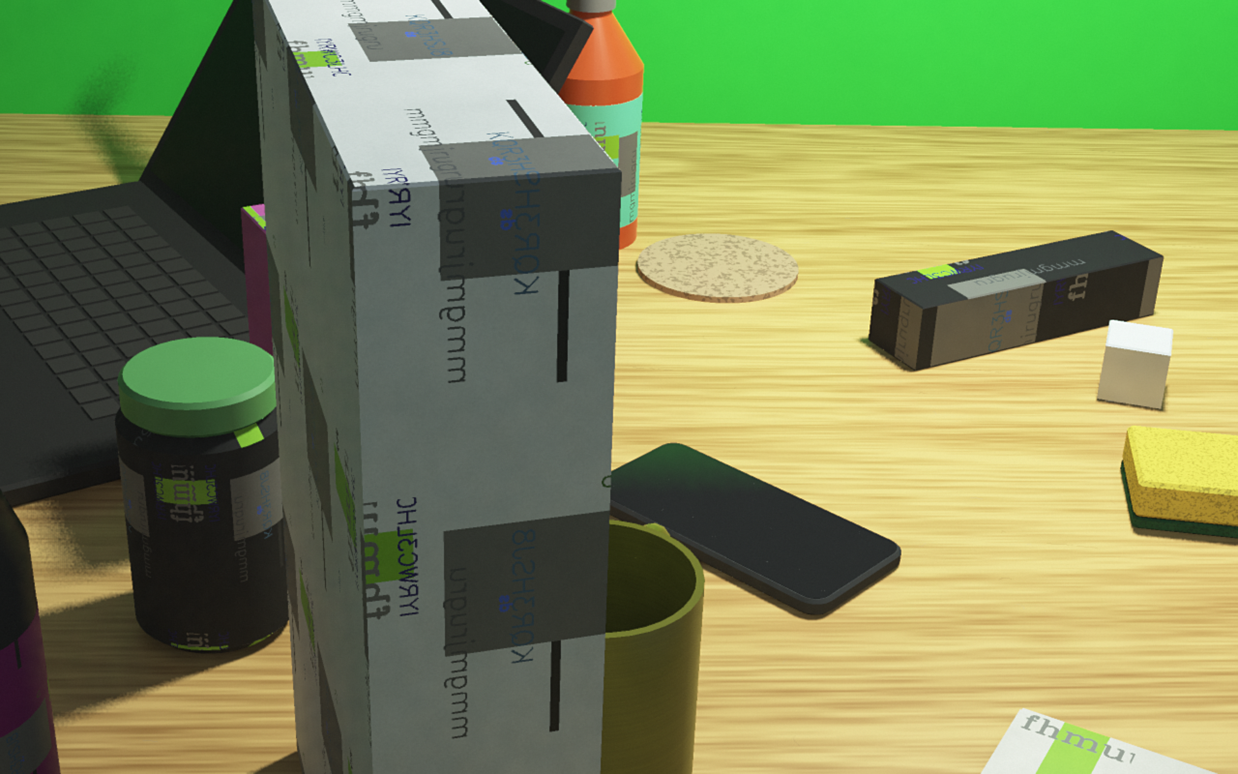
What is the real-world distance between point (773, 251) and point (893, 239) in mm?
88

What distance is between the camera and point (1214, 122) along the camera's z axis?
137.5 centimetres

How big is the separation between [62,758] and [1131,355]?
572mm

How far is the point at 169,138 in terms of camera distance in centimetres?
116.3

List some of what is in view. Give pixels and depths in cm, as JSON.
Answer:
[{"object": "box", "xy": [1013, 299], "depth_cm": 100.3}, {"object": "coaster", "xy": [718, 268], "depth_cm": 109.8}]

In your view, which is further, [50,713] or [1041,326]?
[1041,326]

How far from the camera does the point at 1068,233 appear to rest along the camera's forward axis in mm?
1179

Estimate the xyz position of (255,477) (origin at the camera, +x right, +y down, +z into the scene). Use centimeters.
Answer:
(-14.2, 3.5, 70.4)

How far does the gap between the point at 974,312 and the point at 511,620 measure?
1.960 feet

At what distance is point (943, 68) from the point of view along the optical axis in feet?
4.408

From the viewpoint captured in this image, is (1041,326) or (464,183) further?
(1041,326)

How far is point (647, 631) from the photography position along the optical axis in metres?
0.612

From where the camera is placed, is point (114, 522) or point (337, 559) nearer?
point (337, 559)

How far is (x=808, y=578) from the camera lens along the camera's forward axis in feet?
2.579

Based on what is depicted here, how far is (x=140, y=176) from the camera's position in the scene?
1.176m

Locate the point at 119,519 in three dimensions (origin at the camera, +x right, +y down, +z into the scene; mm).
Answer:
(-229, 60, 826)

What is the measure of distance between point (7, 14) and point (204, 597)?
2.367 ft

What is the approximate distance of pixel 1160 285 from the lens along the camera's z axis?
1.107 m
